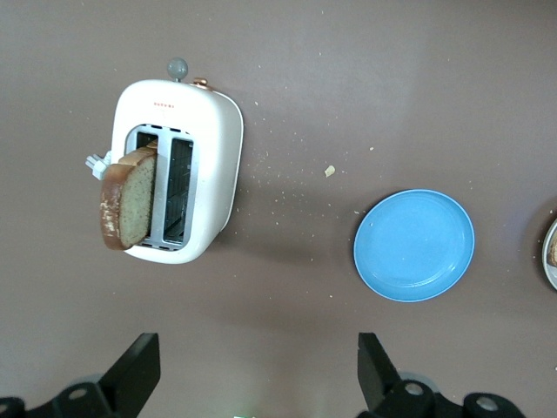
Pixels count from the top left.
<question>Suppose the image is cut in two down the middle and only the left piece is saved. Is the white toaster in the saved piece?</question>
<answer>yes</answer>
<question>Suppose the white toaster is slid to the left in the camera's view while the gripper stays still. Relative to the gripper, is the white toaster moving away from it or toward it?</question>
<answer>away from it</answer>
